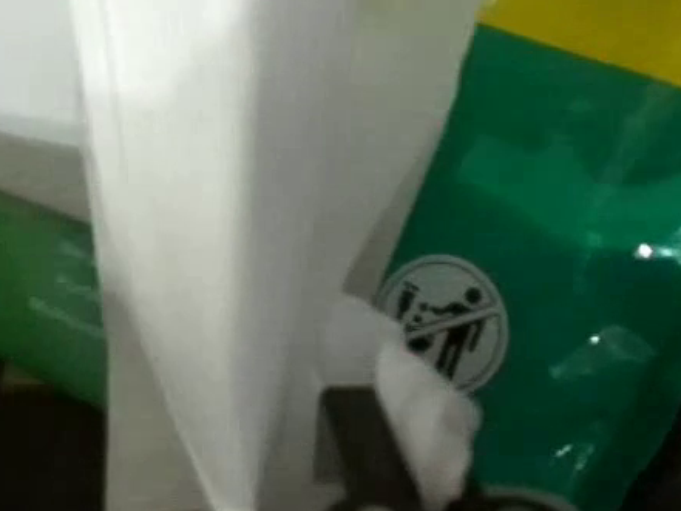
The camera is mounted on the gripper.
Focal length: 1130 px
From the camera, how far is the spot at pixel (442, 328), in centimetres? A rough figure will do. 24
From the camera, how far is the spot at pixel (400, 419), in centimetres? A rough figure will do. 16
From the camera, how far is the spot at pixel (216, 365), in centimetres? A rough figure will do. 16
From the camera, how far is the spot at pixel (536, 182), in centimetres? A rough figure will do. 23
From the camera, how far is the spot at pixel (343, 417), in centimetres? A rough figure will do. 16
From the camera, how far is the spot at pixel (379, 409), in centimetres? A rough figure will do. 16
